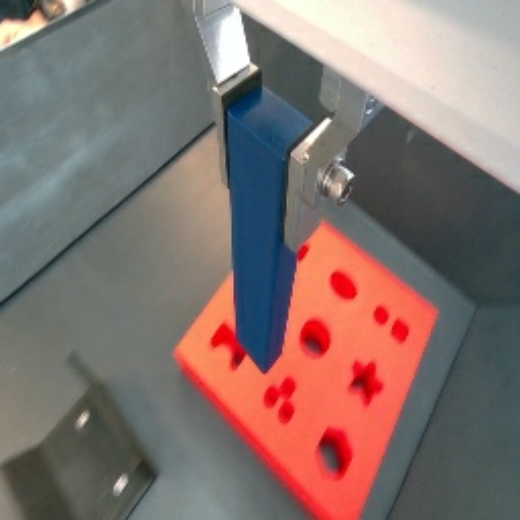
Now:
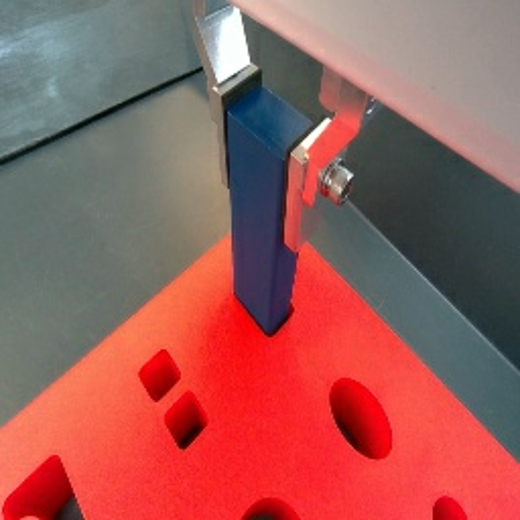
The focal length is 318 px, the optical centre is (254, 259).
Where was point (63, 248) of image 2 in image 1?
[177, 242]
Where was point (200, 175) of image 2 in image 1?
hidden
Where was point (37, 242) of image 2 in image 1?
[161, 242]
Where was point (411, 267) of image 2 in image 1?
[366, 216]
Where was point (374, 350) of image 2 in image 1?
[347, 258]
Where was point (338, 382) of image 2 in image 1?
[333, 274]
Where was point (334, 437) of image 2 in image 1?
[333, 294]
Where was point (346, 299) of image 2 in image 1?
[333, 238]
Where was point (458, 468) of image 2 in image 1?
[384, 296]
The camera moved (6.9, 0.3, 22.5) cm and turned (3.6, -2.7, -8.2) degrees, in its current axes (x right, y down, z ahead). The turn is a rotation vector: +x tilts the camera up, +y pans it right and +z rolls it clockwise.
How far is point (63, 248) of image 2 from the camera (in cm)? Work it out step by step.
In image 1: (177, 242)
Lens distortion: small
Corrected for the turn = (177, 242) rotated by (-3.6, 2.7, 8.2) degrees = (195, 252)
Shift in x = 195 - 63 = 132 px
Pixels from centre = 195 - 254 = -59 px
Depth = (focal length * move right - pixels from centre * move ahead) / shift = (318 * 6.9 - (-59) * 22.5) / 132 = (2194.2 - (-1327.5)) / 132 = 3521.7 / 132 = 26.7 cm
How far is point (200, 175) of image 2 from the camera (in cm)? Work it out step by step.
In image 1: hidden, so can't triangulate
Depth by eye ≈ 31.9 cm
